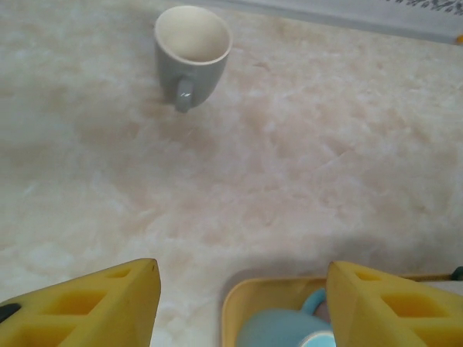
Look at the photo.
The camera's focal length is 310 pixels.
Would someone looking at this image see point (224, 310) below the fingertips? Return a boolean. True
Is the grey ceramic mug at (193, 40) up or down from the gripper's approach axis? Up
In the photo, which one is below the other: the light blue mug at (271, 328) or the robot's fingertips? The light blue mug at (271, 328)
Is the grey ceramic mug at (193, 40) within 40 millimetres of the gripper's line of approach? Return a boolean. False
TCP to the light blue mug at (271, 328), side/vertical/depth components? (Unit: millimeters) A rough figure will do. 24 millimetres to the right, 161 millimetres down and 97 millimetres forward
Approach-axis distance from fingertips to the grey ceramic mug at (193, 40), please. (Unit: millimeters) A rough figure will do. 303 millimetres
